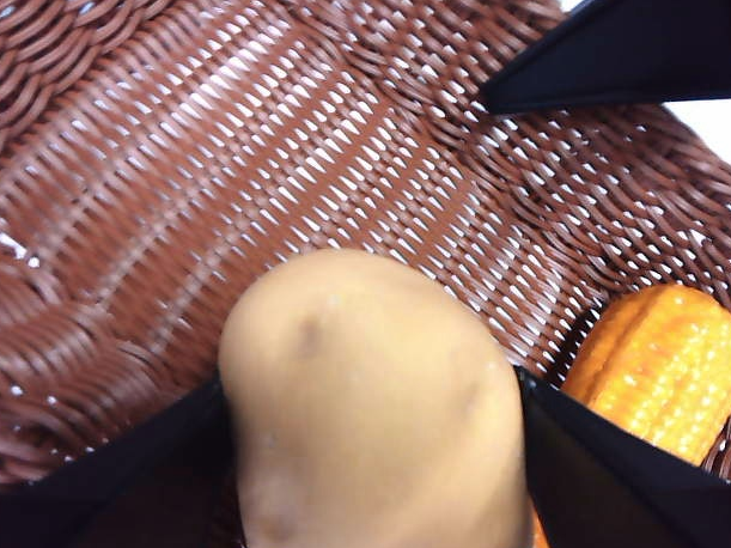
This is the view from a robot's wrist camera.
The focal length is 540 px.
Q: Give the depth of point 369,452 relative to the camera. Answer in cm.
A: ~9.4 cm.
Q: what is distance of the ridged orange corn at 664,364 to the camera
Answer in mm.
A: ~176 mm.
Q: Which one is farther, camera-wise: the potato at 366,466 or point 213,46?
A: Point 213,46.
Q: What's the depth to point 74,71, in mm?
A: ~185 mm.
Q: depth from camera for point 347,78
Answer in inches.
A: ~8.2 in.
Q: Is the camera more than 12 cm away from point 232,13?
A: Yep.
